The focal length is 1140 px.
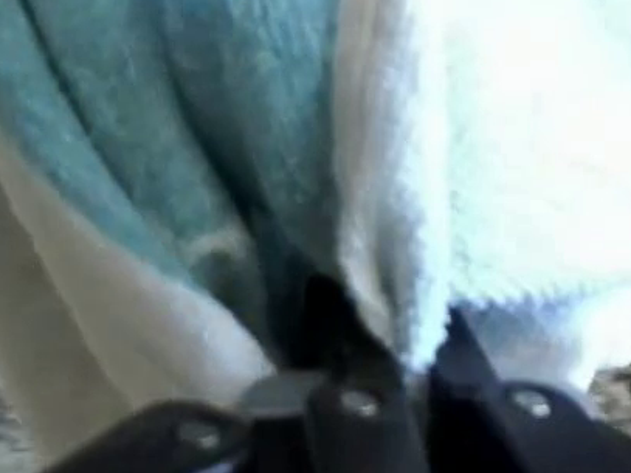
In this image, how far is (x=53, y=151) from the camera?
153 mm

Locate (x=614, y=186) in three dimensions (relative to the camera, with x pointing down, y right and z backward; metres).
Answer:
(-0.007, 0.039, -0.159)

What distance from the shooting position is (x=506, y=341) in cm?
15.0

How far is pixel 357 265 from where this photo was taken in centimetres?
14.2

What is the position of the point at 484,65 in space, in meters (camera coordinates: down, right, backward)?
(-0.023, 0.022, -0.155)

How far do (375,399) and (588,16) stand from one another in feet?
0.23

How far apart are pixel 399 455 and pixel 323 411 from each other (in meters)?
0.01

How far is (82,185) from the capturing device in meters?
0.15

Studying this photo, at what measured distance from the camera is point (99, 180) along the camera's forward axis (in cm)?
15.3

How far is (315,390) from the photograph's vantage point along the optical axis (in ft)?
0.44

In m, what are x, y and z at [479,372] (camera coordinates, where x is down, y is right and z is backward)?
(0.016, 0.019, -0.141)

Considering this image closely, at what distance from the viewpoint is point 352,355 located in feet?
0.47

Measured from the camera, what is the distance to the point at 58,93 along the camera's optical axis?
0.16m

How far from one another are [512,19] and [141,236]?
5.9cm

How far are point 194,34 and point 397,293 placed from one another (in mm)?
47

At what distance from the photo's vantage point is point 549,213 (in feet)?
0.50
